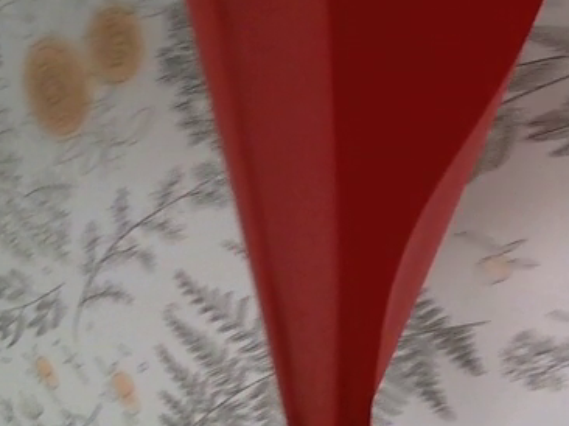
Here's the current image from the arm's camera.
camera depth of the surface at x=42, y=377: 31.2 centimetres.
estimated depth of the surface at x=61, y=237: 27.7 centimetres.
the surface at x=61, y=237–the surface at x=42, y=377 distance: 8.3 centimetres.
est. distance the surface at x=241, y=397 to the surface at x=59, y=134: 13.2 centimetres.
dist the surface at x=142, y=347 to the surface at x=34, y=126: 10.5 centimetres.
depth at the surface at x=142, y=347: 26.0 centimetres.
